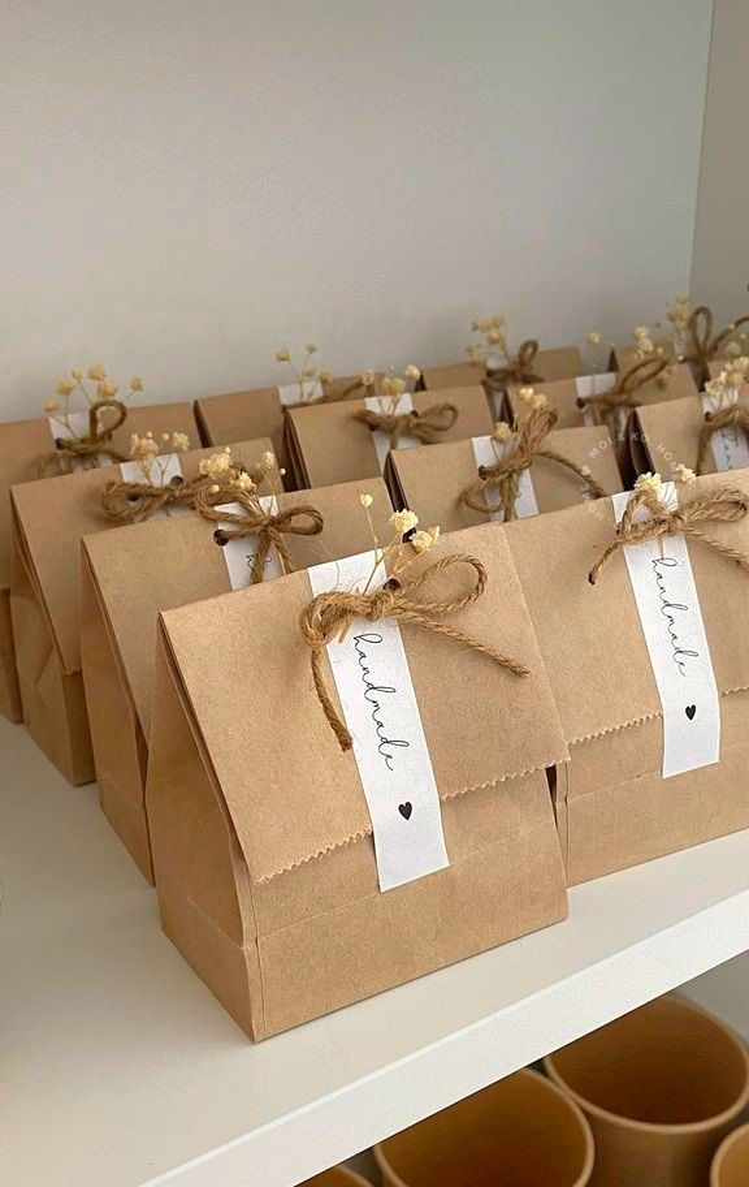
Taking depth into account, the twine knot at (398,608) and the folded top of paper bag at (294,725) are 53 millimeters apart.
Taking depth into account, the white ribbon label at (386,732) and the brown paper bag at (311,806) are 39 millimeters apart.
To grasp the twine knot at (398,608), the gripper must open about 59 millimeters.
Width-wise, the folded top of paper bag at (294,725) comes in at 113 millimeters.
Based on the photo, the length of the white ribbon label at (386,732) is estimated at 109 millimeters.
